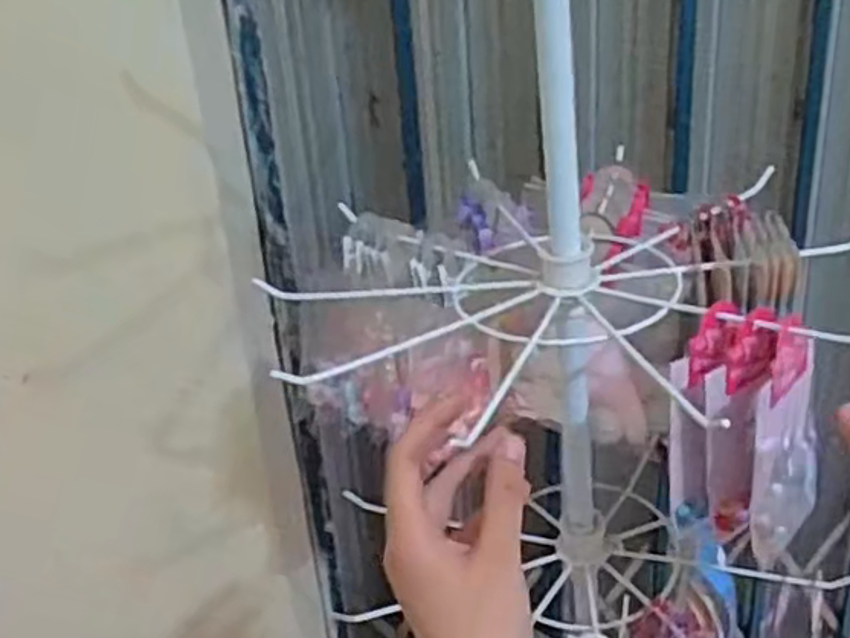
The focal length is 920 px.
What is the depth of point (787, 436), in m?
0.530
